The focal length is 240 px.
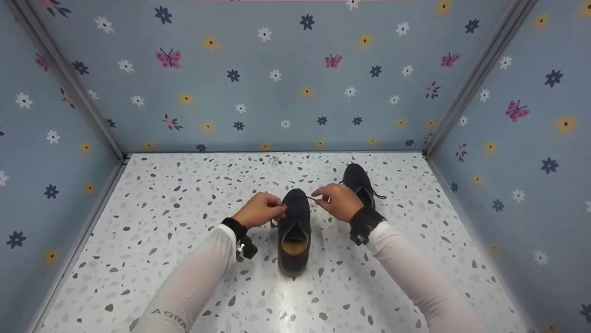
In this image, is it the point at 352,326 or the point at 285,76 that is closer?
the point at 352,326

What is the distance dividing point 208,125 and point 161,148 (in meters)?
0.209

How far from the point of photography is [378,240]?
1.676ft

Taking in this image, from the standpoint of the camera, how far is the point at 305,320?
22.11 inches

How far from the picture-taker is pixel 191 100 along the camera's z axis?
769 mm

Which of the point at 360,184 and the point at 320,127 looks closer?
the point at 360,184

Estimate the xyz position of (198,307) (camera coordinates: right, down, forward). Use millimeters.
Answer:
(-180, 240, 422)

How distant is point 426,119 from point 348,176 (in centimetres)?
39.9

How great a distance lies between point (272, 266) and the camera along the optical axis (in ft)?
2.099

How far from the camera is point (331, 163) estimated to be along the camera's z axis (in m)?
0.914

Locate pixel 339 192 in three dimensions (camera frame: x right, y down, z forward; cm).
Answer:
(8.9, 5.4, 58.7)

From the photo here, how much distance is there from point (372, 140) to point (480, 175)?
0.378 m

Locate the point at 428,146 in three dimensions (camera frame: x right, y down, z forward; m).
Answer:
(0.525, -0.097, 1.011)

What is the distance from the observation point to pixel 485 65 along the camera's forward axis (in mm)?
756

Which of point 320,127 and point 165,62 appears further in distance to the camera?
point 320,127

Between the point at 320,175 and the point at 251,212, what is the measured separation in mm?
364

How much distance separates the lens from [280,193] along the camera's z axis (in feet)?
2.656

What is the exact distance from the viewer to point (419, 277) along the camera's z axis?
17.41 inches

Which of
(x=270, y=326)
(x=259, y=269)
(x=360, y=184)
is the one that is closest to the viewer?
(x=270, y=326)

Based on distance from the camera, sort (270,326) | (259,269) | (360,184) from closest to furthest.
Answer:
(270,326), (259,269), (360,184)

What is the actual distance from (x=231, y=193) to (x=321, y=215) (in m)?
0.297

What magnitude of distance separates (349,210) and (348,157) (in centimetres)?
41.5

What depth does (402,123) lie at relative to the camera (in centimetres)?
92.8
